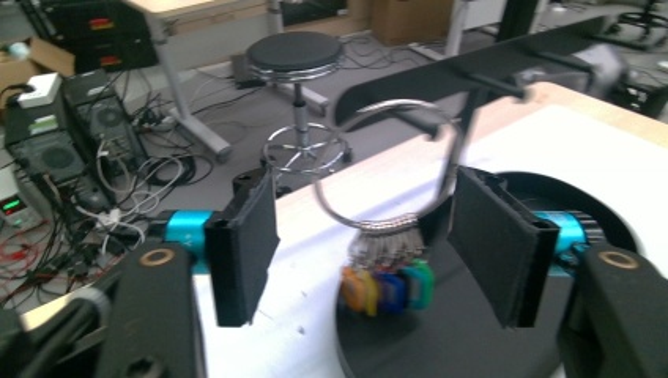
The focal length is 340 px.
How far away from the viewer does point <196, 196> sit, in feet? Tell me briefly.
=> Maybe 4.4 ft.
depth from camera for point <208, 65>
Measure in feet. Tell me briefly.
=> Roughly 7.4 ft from the viewpoint.
How much distance separates the camera from point <174, 35>, in feet? Tell me briefly.
=> About 4.8 ft from the camera.
In this photo, does point <615, 148> lie less than 4 ft from the point the shot was taken from?
=> yes
In this picture, how far from the camera is point <145, 55>, in feet? Tell me briefly.
=> 7.3 ft, roughly.
Give me the range from the camera to point <37, 112>. Measure in feet. Answer in a sentence.
=> I'd say 3.7 ft.
point <328, 82> further than 4 ft from cam
=> yes
